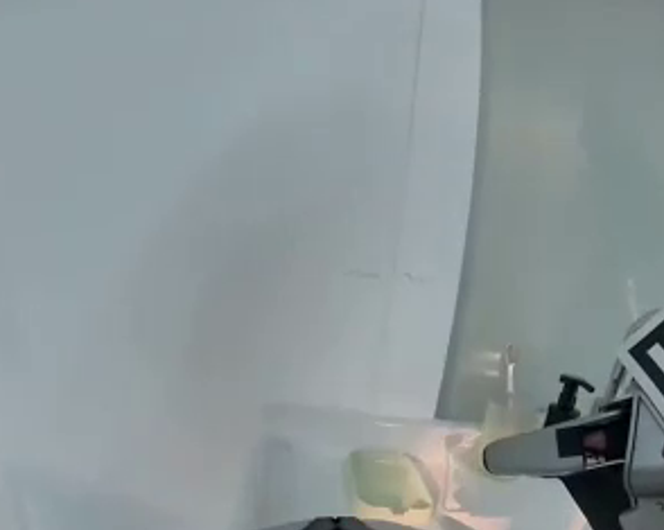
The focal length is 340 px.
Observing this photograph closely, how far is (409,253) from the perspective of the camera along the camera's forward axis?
46.3 cm

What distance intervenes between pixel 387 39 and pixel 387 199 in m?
0.253

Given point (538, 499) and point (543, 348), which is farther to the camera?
point (543, 348)

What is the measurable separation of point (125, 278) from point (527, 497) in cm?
63.5

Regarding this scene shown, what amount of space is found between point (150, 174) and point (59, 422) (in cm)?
42.9

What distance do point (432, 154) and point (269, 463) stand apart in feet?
1.629

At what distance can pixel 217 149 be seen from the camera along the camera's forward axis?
470 mm

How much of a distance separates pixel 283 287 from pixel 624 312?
2.432 ft

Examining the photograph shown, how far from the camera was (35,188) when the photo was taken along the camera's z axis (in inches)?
18.24

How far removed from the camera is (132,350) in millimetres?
447

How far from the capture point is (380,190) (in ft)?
1.539

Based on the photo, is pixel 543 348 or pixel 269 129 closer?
pixel 269 129

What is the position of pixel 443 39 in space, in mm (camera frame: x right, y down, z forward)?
(166, -353, 488)

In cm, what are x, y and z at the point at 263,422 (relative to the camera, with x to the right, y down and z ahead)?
(-9.9, 22.2, 44.1)

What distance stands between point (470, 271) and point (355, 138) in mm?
328

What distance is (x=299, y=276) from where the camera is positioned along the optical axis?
0.459 metres

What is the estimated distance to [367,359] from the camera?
0.451m

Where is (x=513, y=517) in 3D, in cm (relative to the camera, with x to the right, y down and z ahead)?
(23.7, 30.9, 32.4)

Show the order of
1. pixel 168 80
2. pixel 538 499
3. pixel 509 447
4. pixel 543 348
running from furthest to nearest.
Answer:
pixel 543 348, pixel 168 80, pixel 538 499, pixel 509 447

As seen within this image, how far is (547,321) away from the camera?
61.9 centimetres

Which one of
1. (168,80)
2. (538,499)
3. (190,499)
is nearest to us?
(538,499)

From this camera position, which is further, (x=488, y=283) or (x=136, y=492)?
(x=488, y=283)

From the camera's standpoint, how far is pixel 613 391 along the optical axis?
0.401 metres
